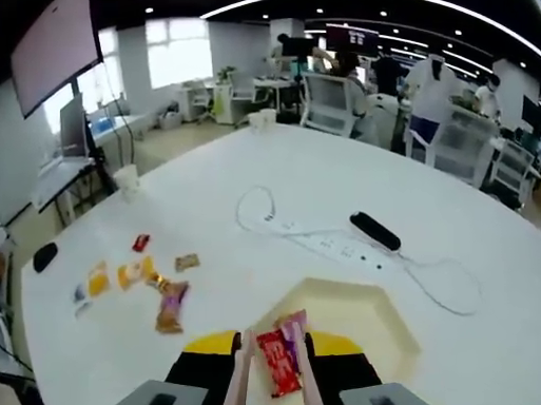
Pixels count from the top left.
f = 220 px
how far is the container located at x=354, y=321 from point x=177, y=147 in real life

3448 millimeters

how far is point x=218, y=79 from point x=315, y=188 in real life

3995 millimeters

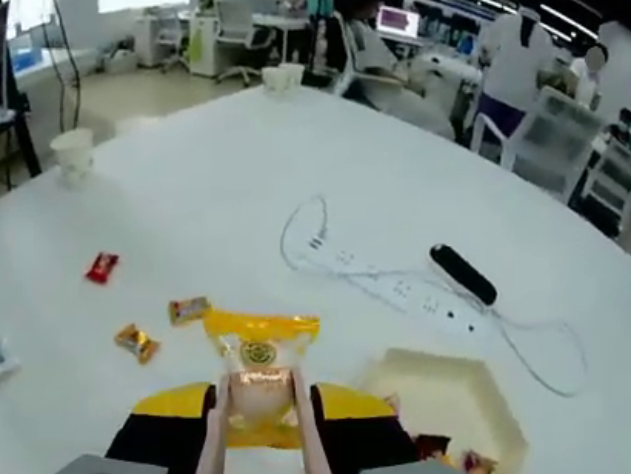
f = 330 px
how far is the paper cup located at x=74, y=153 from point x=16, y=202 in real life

156 millimeters

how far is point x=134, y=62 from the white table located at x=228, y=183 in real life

4481 millimeters

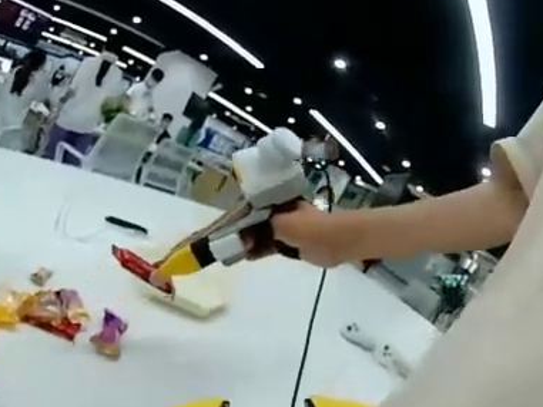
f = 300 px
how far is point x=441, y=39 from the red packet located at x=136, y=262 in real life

3222 millimeters

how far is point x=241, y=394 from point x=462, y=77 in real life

3542 millimeters

